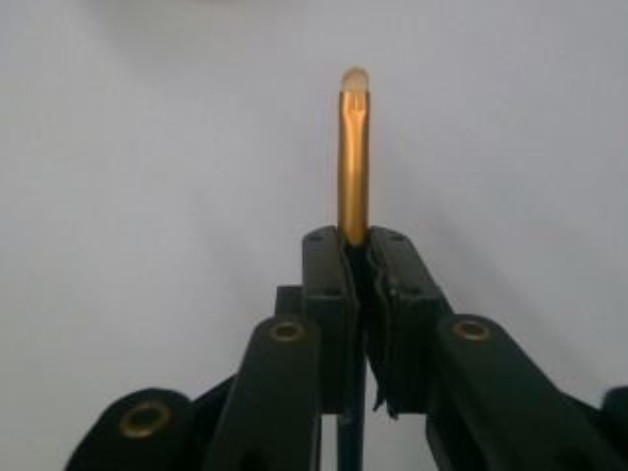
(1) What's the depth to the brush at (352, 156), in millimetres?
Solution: 93 millimetres.
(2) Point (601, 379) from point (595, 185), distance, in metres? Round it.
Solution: 0.08 metres.
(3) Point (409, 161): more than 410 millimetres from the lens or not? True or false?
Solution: False.
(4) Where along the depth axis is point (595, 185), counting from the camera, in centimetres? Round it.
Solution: 18 centimetres.
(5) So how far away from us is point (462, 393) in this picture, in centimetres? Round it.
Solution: 6 centimetres.
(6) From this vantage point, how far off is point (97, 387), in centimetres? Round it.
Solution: 17 centimetres.
